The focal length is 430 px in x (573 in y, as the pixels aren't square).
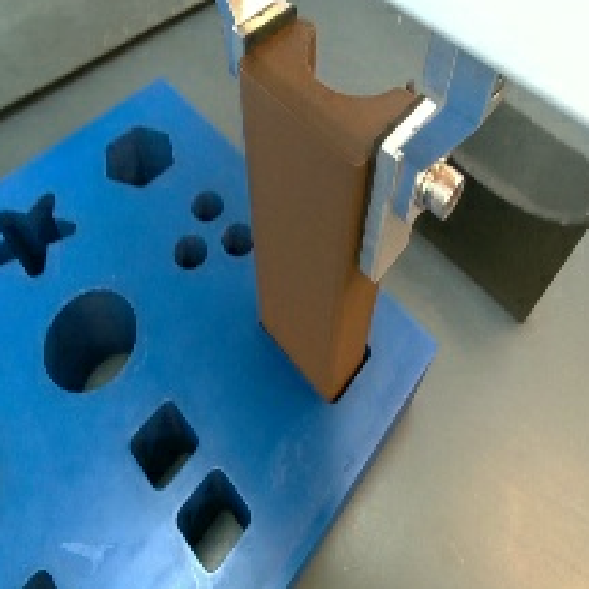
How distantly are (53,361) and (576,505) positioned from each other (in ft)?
0.912

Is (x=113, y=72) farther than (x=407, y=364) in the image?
Yes

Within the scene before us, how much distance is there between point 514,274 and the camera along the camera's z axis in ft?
0.885

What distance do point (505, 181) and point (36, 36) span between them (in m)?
0.389

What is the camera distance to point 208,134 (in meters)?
0.268

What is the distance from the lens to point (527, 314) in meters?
0.276

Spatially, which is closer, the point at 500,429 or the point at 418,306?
the point at 500,429

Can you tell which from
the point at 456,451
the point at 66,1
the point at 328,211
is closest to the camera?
the point at 328,211

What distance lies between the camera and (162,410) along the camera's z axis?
19.2 cm

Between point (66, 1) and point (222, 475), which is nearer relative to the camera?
point (222, 475)

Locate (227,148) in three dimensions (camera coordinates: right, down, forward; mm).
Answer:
(-42, -68, 264)

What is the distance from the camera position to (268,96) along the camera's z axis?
0.124m

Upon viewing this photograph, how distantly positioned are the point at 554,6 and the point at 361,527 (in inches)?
7.85

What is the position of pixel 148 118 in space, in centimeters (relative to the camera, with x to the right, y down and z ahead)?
(-9.4, -8.5, 27.2)

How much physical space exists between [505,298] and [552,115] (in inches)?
7.52

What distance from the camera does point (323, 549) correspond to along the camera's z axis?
0.215 m

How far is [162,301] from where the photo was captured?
21.3 centimetres

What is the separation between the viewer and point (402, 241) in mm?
136

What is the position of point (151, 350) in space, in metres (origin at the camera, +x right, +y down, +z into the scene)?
(-0.067, 0.020, 0.201)

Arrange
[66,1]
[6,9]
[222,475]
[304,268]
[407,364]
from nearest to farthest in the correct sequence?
[304,268] < [222,475] < [407,364] < [6,9] < [66,1]

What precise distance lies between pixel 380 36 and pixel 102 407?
0.374 meters

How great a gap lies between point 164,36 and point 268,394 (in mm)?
323

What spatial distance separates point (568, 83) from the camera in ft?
0.215
